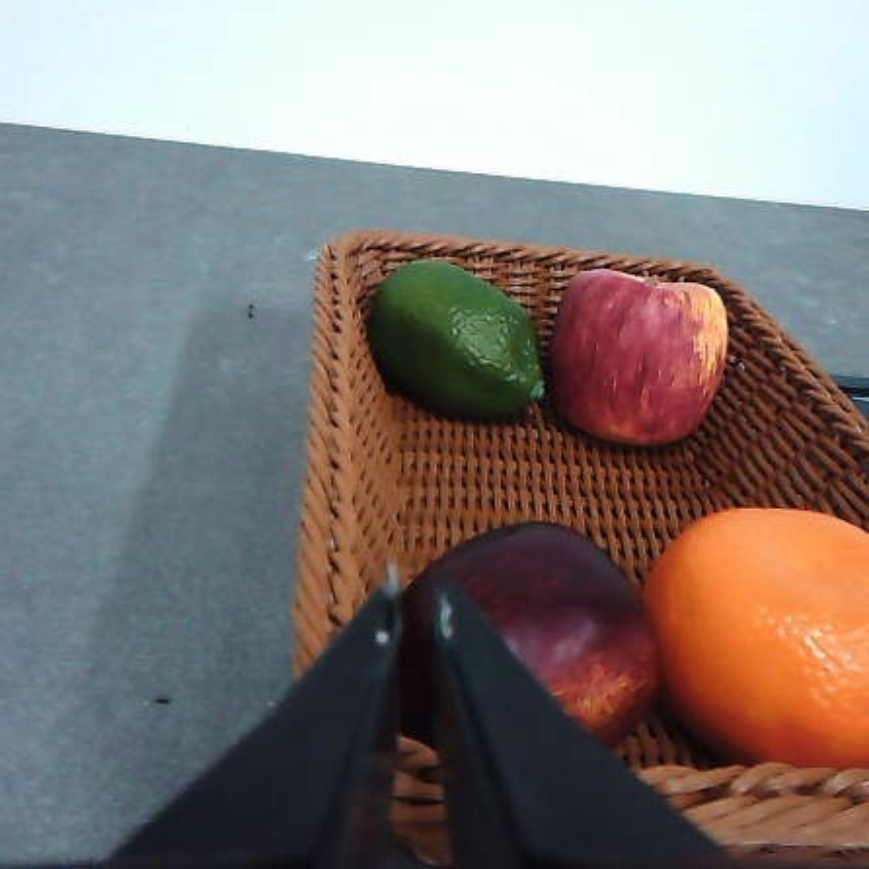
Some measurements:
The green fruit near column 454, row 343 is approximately 8.0 centimeters in width.
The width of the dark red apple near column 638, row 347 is 6.7 centimeters.
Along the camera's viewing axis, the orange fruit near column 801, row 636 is 21.2 centimeters out.
